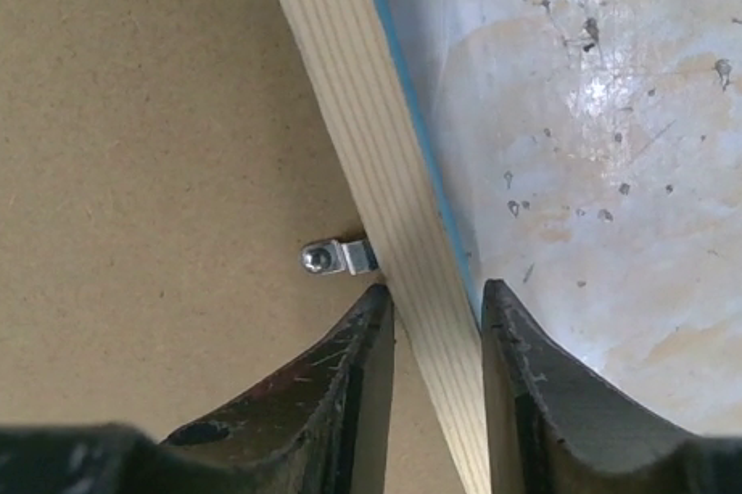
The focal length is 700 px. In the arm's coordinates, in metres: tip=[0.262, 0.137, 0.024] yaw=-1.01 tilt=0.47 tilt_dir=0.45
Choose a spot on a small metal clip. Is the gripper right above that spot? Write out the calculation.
Small metal clip: at (333, 256)
Going straight down, the gripper lands at: (437, 293)
Offset right in the picture ≈ -0.021 m
Offset up in the picture ≈ 0.007 m
Picture right, in the arm's axes = (cos(yaw), sin(yaw)) = (cos(-1.01), sin(-1.01)) = (0.532, -0.847)
Picture up, in the arm's axes = (-sin(yaw), cos(yaw)) = (0.847, 0.532)
Move = offset right × picture right + offset up × picture up = -0.021 × (0.532, -0.847) + 0.007 × (0.847, 0.532) = (-0.005, 0.022) m
New position = tip + move = (0.262, 0.137) + (-0.005, 0.022) = (0.257, 0.159) m
Distance to move = √((-0.005)² + 0.022²) = 0.023 m
Lined up (within 0.02 m)? 0.023 ≥ 0.02, so no
